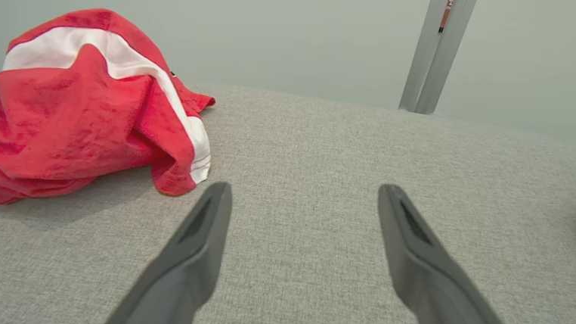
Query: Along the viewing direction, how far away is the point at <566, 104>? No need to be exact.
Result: It's 28 in away.
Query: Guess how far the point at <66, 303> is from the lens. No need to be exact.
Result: It's 8 in away.
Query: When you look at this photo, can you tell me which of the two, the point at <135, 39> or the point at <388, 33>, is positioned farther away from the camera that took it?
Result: The point at <388, 33> is further.
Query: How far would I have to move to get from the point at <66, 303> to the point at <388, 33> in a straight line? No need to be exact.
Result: approx 26 in
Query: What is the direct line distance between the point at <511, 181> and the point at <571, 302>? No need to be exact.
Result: Around 5 in, point to point.
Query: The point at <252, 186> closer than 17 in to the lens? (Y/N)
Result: Y
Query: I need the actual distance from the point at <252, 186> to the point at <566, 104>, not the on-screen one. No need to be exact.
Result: Somewhere around 29 in.
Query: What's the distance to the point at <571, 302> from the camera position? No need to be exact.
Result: Looks like 9 in.
